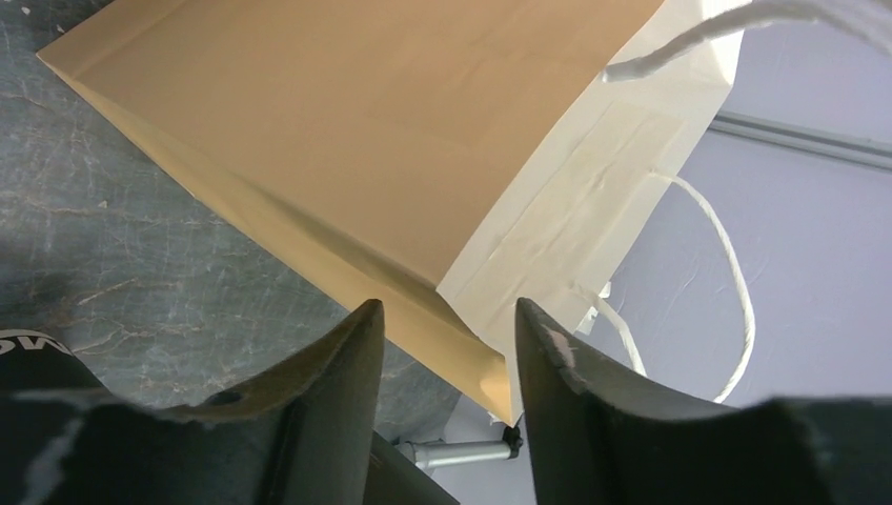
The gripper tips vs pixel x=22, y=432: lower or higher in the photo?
higher
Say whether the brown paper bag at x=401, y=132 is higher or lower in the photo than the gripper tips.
higher
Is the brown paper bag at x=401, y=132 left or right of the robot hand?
left
